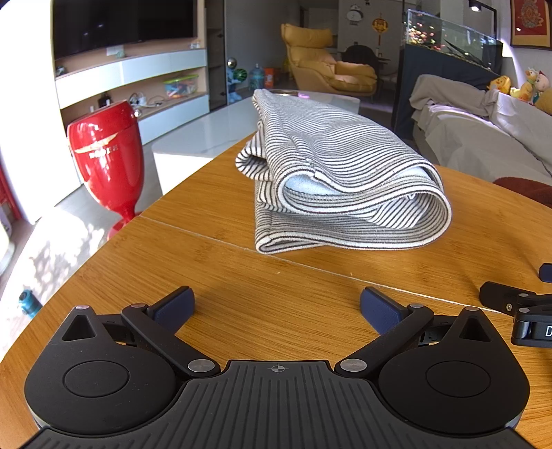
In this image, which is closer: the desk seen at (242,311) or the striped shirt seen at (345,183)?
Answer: The desk.
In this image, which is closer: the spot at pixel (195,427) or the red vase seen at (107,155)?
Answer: The spot at pixel (195,427).
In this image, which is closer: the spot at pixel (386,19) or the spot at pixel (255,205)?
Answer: The spot at pixel (255,205).
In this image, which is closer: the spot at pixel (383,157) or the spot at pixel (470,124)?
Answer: The spot at pixel (383,157).
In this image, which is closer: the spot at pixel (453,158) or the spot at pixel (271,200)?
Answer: The spot at pixel (271,200).
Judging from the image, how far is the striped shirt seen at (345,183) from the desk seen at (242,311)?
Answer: 11.0 cm.
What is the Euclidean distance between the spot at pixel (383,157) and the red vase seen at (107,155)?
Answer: 79.1 cm.
